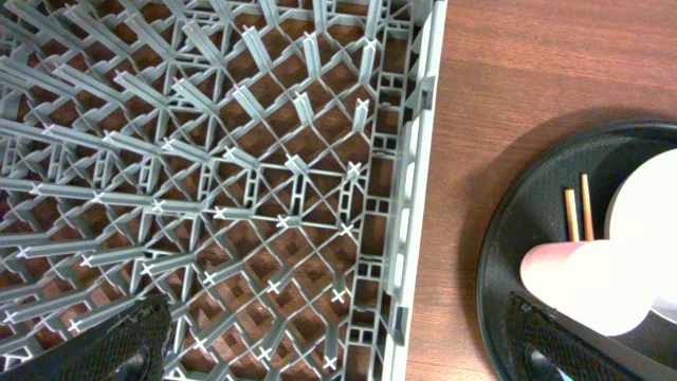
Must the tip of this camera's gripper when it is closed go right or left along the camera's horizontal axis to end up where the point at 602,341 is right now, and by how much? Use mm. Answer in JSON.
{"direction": "right", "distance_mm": 52}

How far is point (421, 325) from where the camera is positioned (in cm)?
36.7

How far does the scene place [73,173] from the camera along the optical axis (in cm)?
36.6

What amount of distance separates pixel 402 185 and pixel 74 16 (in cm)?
37.4

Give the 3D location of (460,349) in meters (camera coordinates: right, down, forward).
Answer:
(0.129, 0.169, 0.365)

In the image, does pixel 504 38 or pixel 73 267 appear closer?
pixel 73 267

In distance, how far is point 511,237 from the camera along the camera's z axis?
36.9cm

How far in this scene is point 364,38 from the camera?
367 millimetres

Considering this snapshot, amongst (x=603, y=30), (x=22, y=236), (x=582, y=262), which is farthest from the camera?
(x=603, y=30)

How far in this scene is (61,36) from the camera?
0.37m

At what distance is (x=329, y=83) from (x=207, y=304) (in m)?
0.27

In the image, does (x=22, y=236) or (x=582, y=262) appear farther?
(x=22, y=236)

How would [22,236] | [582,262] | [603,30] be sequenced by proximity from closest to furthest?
[582,262], [22,236], [603,30]

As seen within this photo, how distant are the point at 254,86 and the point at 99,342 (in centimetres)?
34.6

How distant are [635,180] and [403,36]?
0.953 feet

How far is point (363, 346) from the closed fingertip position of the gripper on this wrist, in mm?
283

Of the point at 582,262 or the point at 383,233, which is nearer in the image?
the point at 582,262

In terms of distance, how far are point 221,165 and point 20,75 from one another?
0.706ft

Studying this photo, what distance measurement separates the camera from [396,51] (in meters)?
0.38

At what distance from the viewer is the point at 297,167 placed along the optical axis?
338 millimetres

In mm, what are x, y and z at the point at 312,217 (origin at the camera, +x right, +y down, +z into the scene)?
(-28, 28, 365)

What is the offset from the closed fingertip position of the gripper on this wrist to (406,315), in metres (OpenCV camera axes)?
(0.054, 0.064, 0.174)

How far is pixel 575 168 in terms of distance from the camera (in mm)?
372

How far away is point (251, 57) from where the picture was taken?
0.38 m

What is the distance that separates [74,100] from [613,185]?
1.958 ft

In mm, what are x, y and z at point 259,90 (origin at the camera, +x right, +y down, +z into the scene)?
(-88, -111, 379)

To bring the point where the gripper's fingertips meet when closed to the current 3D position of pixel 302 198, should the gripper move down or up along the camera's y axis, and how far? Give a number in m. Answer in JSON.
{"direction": "up", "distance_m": 0.026}
